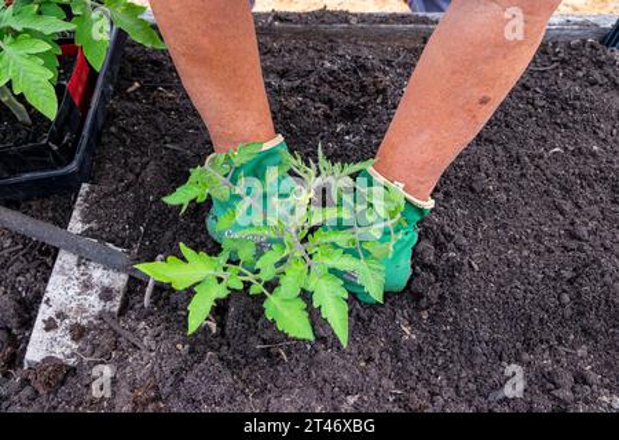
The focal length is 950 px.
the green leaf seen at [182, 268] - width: 1.8 in
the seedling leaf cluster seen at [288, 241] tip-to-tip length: 10.7 in
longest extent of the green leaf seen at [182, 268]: 3.4 in
